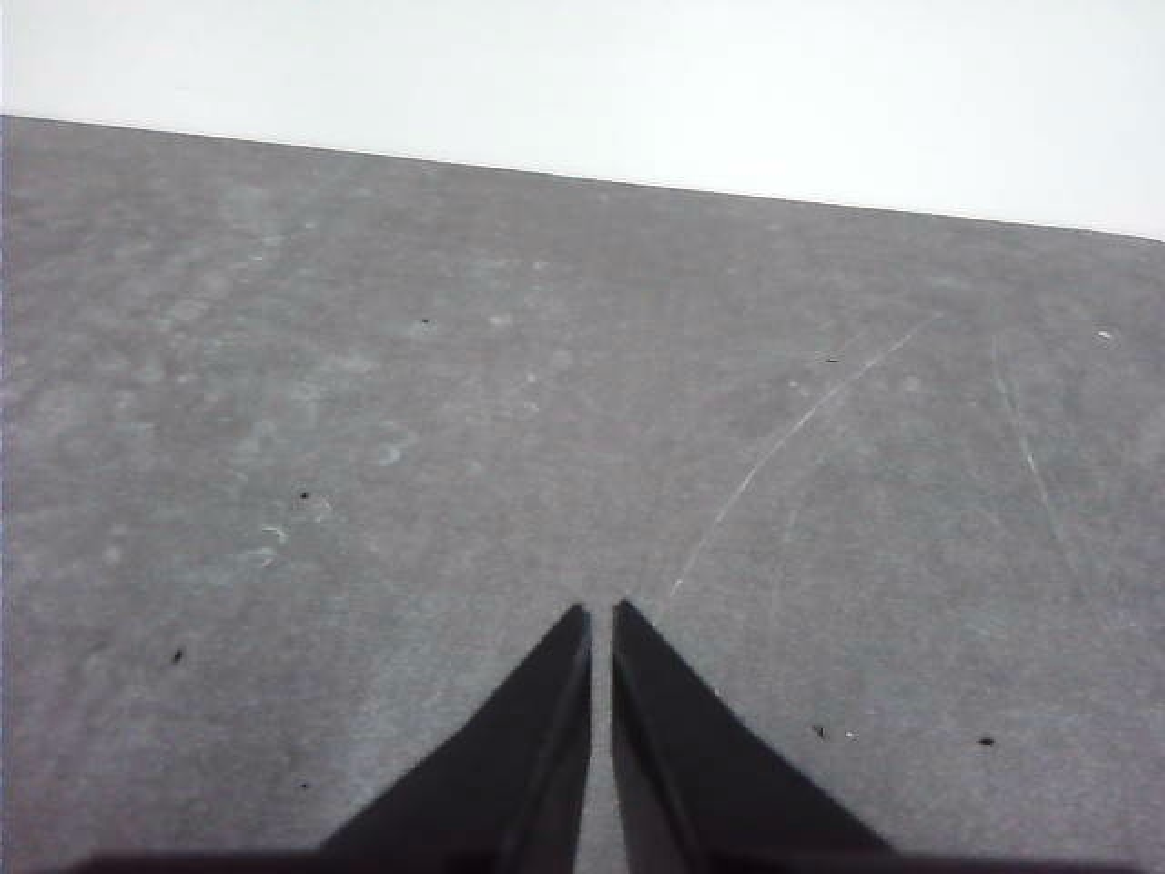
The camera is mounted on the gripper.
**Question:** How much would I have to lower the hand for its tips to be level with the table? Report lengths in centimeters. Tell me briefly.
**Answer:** The tips are 11.6 centimeters up.

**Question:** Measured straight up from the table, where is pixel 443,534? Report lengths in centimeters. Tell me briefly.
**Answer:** It's 0.0 centimeters up.

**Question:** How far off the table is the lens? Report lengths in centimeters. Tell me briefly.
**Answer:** It's 20.9 centimeters up.

